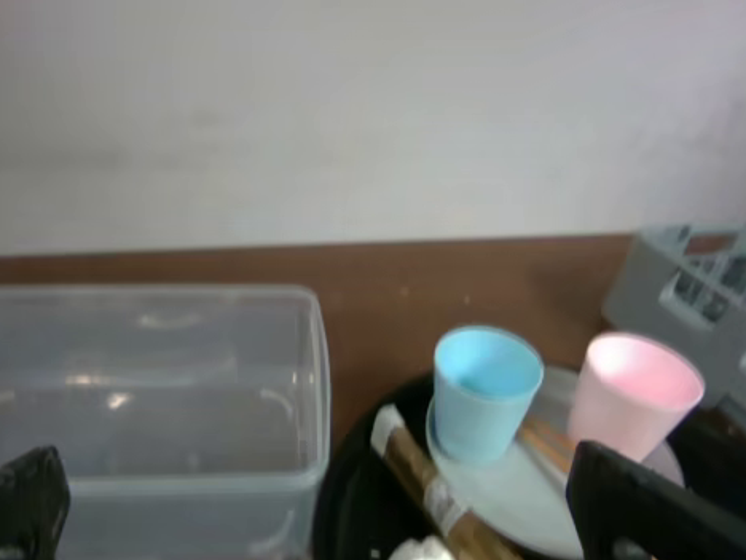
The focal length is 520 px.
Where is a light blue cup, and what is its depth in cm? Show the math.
Location: (488, 366)
Opposite edges: (486, 465), (490, 328)
Size in pixels = sqrt((490 - 486)**2 + (465 - 328)**2) = 137 px
True size ~ 10.7 cm
Depth = focal length * true size / size in pixels = 520 * 10.7 / 137 = 40.6 cm
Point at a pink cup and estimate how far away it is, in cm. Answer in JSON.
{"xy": [627, 369], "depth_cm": 40.4}
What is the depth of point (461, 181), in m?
0.686
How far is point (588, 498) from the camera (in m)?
0.089
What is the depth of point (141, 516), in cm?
28.9
